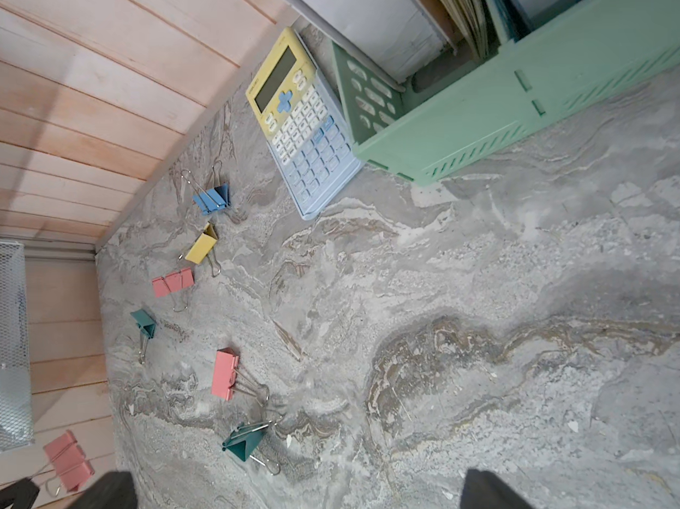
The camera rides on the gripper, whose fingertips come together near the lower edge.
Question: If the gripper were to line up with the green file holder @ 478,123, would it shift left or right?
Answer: Right.

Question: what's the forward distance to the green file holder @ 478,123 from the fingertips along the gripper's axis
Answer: 155 millimeters.

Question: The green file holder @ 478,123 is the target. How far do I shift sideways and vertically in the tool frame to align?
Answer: 97 millimeters right / 71 millimeters up.

